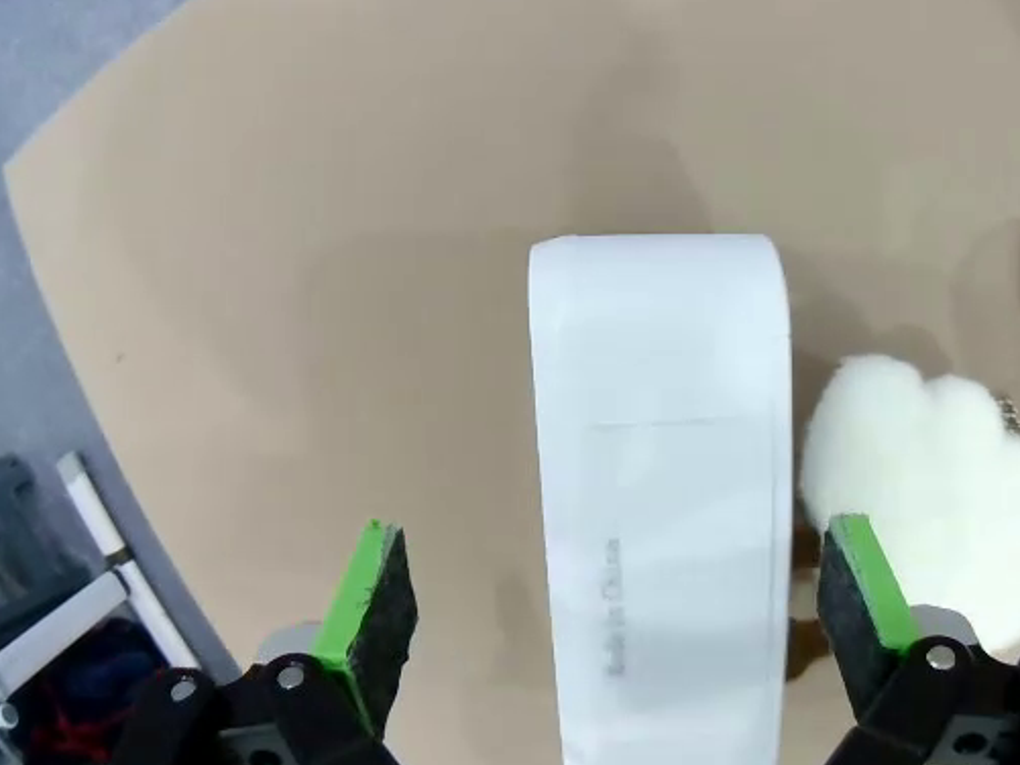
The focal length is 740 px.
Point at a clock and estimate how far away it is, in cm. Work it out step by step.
Location: (660, 509)
Opposite edges: (542, 515), (788, 515)
Size in the image = 788 - 542 = 246 px
Physical size ≈ 4.6 cm
Depth = focal length × physical size / size in the image = 740 × 4.6 / 246 = 13.8 cm
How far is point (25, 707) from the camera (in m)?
1.057
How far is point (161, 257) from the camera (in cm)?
19.8
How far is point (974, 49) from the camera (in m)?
0.185
